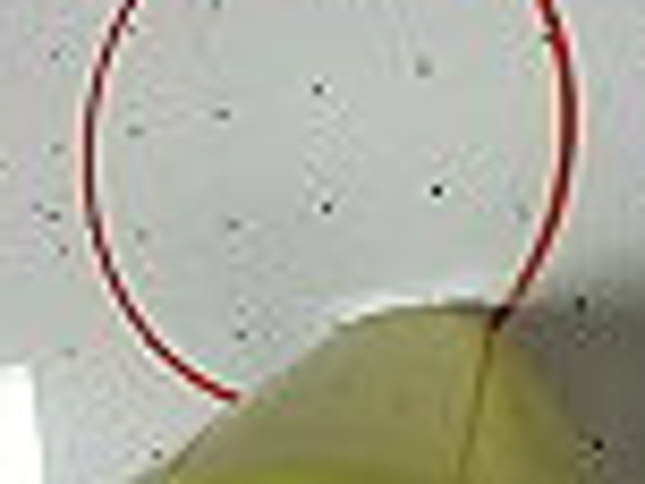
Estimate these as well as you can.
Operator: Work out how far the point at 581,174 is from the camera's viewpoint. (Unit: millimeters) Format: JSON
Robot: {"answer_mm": 134}
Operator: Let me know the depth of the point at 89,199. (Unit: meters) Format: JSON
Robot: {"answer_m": 0.200}
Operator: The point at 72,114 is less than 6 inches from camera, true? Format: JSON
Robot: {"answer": false}
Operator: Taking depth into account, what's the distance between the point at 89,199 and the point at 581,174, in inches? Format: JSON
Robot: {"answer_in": 4.8}
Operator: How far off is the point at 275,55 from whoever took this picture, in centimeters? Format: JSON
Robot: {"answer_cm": 17.0}
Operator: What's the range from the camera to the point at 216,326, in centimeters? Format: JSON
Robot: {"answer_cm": 17.7}
